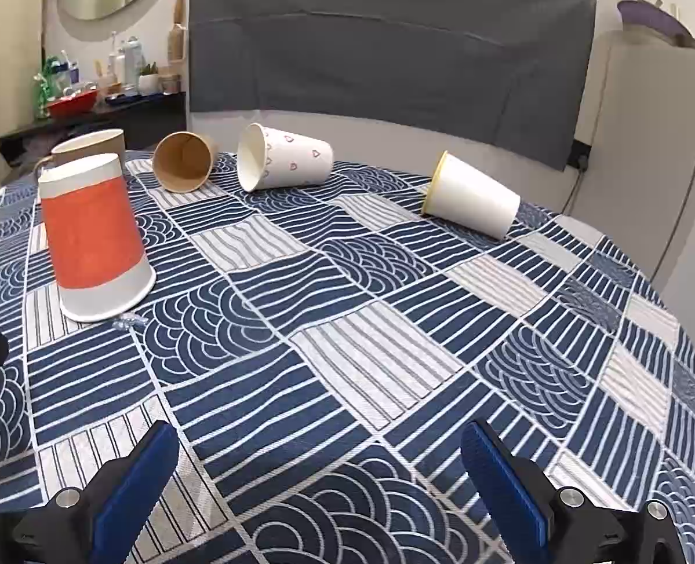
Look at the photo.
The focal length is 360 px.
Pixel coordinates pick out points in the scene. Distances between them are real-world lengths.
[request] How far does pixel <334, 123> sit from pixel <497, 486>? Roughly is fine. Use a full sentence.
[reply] The segment joining pixel <497, 486> and pixel <334, 123> has a length of 100cm.
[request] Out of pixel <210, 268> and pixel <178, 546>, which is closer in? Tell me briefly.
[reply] Depth-wise, of pixel <210, 268> and pixel <178, 546>, the nearer is pixel <178, 546>.
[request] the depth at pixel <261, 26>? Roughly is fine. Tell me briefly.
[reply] The depth of pixel <261, 26> is 80cm.
